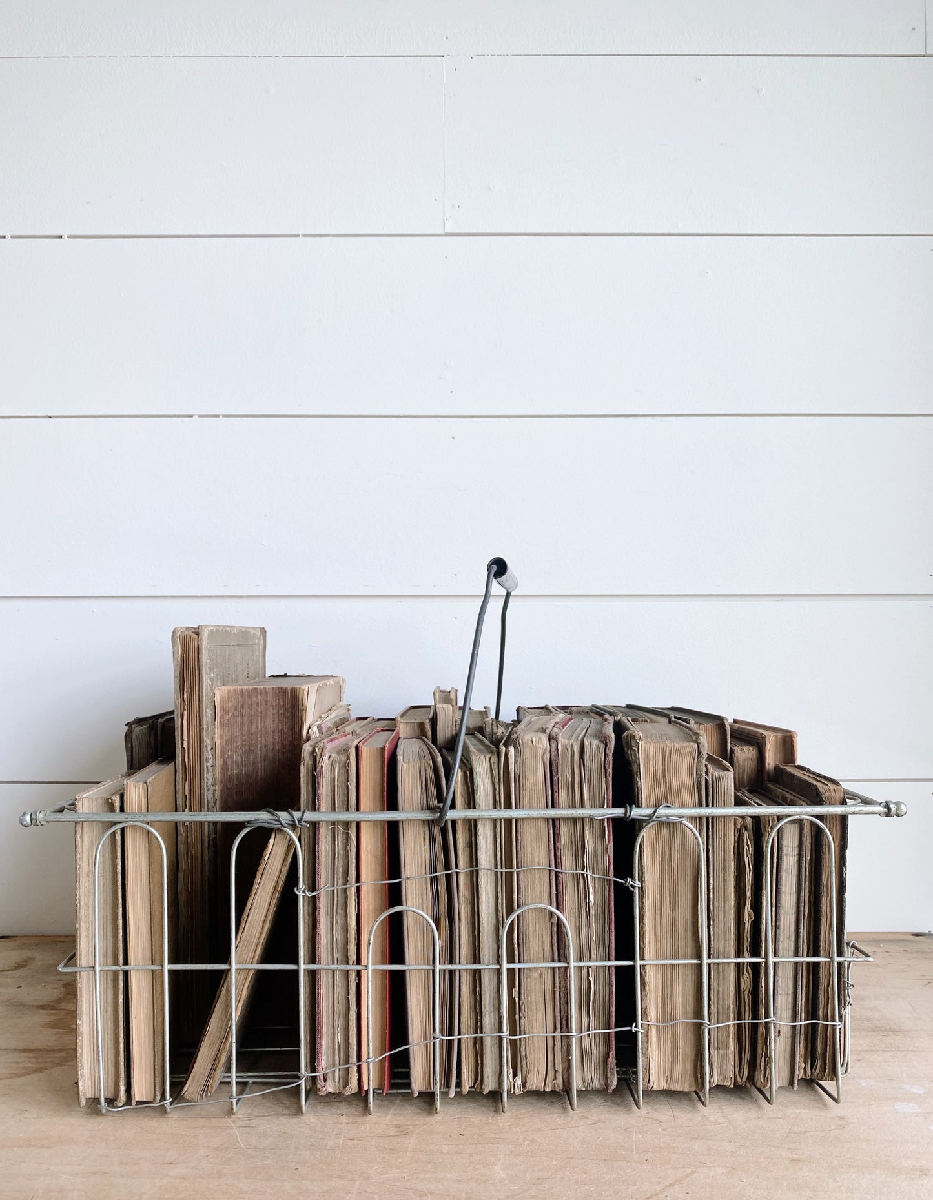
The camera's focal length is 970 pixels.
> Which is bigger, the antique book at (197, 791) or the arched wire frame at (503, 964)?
the arched wire frame
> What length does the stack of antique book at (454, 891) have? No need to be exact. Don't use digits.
forty-six centimetres
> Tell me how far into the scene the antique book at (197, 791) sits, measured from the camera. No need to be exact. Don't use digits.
sixty-three centimetres
